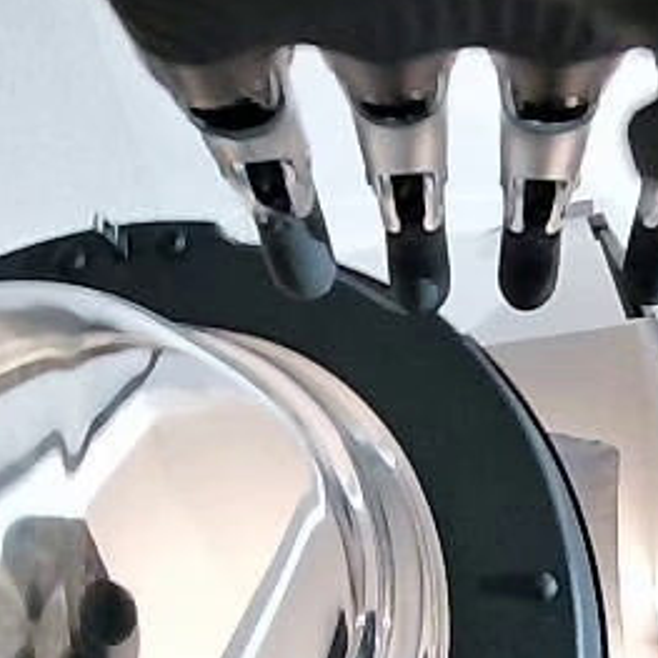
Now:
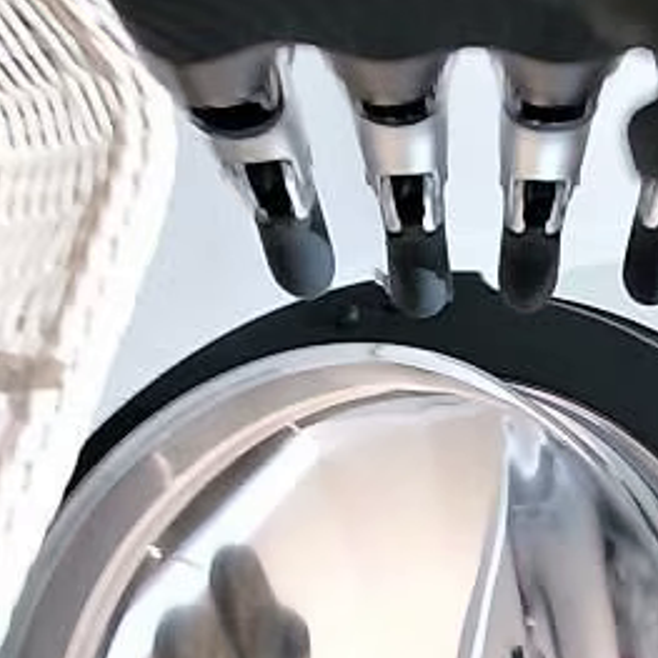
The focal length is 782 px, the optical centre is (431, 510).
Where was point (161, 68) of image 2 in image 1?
on the gripper
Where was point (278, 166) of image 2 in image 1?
on the gripper
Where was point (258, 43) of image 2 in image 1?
on the gripper
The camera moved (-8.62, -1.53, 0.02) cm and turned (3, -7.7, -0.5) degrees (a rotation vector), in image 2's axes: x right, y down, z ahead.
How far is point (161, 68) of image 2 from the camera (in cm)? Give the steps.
Same point in image 1: it moves with the camera, so can't triangulate
Depth ≈ 9.1 cm
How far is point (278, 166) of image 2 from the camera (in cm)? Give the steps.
Same point in image 1: it moves with the camera, so can't triangulate
Depth ≈ 14.4 cm
